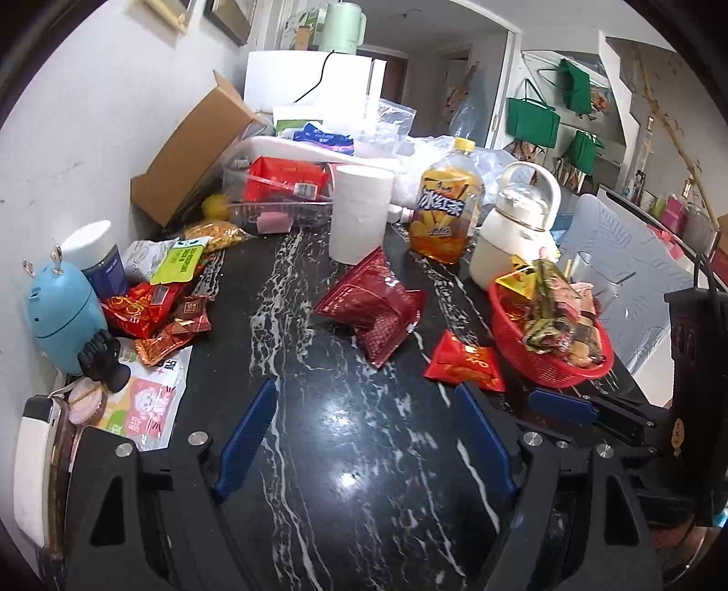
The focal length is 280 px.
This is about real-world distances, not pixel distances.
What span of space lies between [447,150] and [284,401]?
1.798ft

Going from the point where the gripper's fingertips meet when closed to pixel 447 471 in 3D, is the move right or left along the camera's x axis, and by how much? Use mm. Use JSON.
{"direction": "right", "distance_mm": 65}

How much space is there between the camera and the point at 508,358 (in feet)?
0.88

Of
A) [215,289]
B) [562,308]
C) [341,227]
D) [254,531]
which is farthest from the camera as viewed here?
[341,227]

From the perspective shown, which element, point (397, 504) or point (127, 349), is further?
point (127, 349)

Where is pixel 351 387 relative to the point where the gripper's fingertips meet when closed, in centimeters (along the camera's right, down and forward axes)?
(-0.9, 3.4, 10.3)

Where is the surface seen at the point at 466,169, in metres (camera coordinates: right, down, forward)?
(0.151, -0.202, 0.353)

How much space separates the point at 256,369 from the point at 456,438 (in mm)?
181

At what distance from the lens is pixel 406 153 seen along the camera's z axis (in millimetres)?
657

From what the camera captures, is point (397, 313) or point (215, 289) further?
point (215, 289)

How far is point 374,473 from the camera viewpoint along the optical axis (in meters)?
0.18

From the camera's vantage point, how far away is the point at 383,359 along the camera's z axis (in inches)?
10.08

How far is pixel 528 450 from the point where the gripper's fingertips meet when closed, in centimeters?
8.3

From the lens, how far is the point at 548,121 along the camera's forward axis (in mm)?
1345

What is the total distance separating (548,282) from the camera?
0.700ft

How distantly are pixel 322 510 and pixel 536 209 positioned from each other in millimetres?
388

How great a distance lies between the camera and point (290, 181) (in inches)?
17.21

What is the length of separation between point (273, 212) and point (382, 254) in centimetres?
22.6

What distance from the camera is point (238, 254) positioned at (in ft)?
1.23

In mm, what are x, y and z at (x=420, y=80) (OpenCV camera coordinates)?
(721, -2829, 2571)

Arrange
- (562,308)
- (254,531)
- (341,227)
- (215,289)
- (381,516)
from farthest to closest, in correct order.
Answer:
1. (341,227)
2. (215,289)
3. (562,308)
4. (381,516)
5. (254,531)

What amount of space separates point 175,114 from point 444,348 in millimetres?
695

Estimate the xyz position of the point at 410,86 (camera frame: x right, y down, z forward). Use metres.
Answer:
(0.617, -2.882, 2.758)

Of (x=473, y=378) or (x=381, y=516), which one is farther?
(x=473, y=378)

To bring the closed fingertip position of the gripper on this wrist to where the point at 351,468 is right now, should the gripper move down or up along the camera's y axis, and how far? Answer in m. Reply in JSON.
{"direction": "down", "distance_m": 0.080}

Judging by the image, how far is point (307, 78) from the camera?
2.350 ft

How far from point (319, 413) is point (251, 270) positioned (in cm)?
22.2
